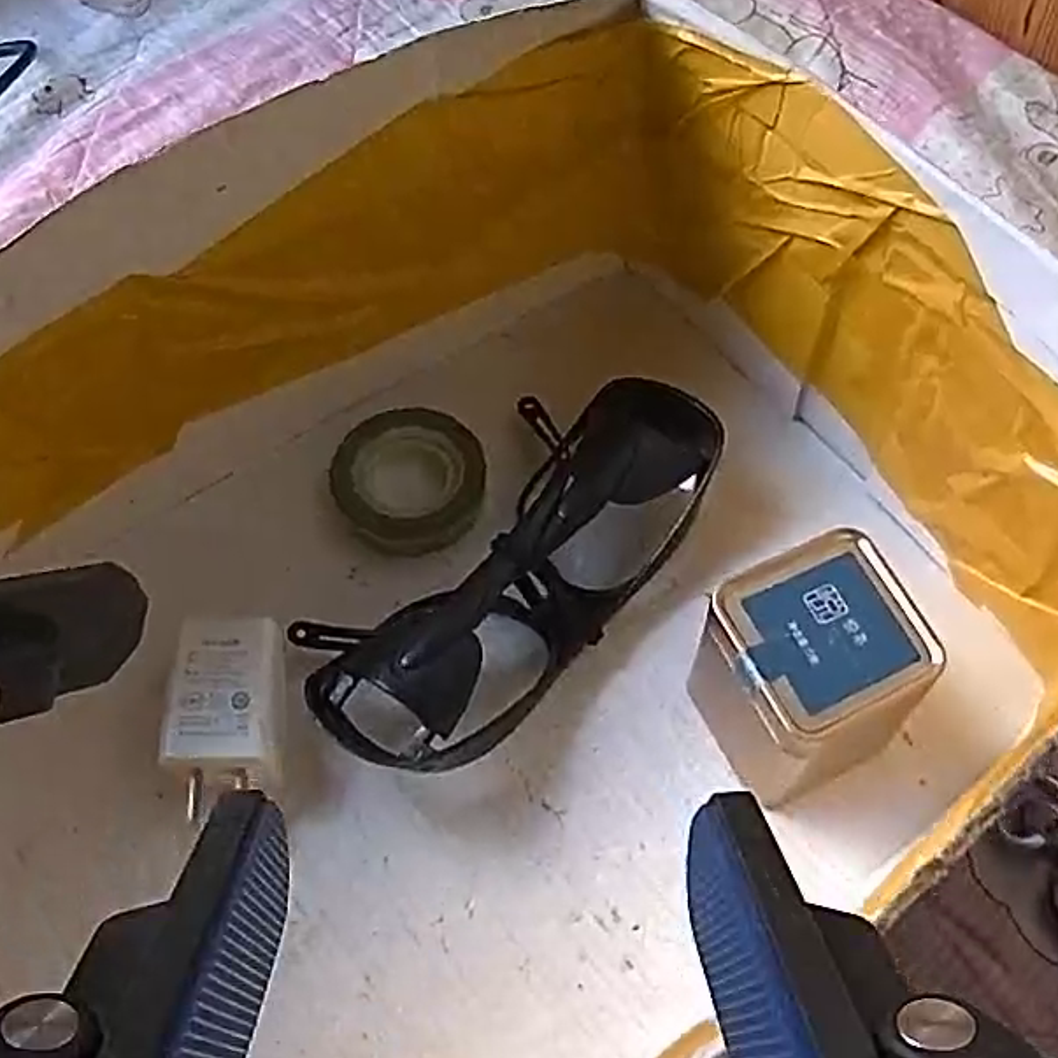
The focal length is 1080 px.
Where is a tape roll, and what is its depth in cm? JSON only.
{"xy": [411, 469], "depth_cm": 33.2}
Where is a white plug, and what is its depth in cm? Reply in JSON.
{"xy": [225, 692], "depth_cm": 27.8}
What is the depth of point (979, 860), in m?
0.27
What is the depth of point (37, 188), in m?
0.42
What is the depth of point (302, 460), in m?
0.34
